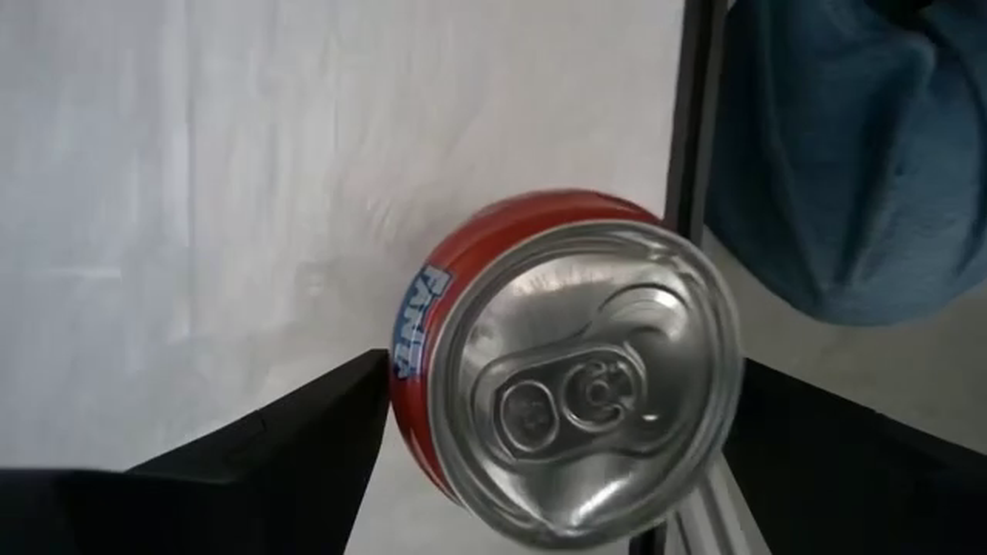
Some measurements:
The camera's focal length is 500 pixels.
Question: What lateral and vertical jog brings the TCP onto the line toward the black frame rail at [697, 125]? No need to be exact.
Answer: Right by 7 cm; up by 5 cm.

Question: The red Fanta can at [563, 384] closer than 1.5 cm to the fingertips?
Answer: Nope.

